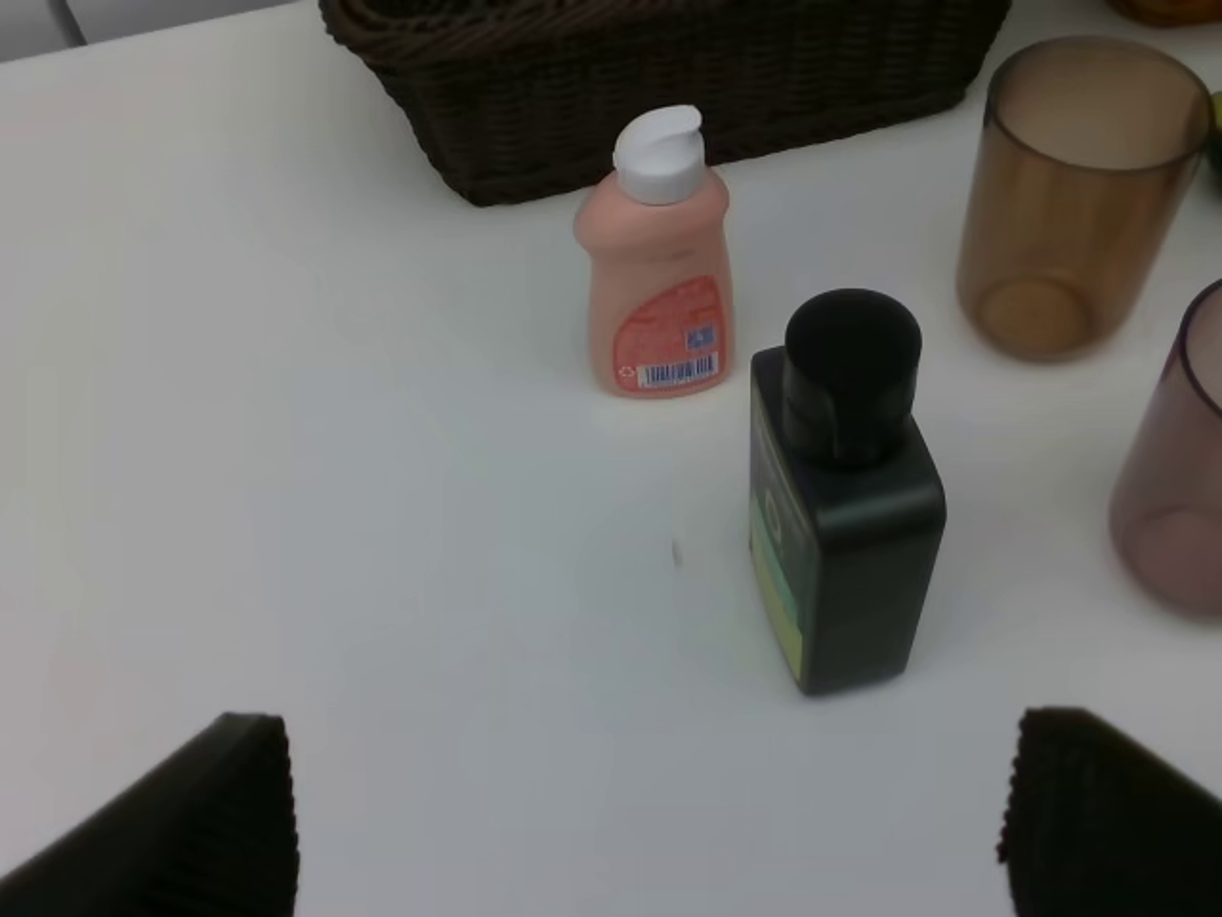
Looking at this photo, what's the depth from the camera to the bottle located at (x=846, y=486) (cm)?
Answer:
Its depth is about 28.9 cm.
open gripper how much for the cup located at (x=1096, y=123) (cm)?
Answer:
Best guess: 6.4 cm.
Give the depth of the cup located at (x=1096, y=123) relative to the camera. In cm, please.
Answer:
41.0 cm from the camera.
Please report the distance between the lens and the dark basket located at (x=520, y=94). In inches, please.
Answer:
I'd say 18.3 in.
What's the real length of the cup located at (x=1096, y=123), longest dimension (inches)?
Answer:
4.4 in, roughly.
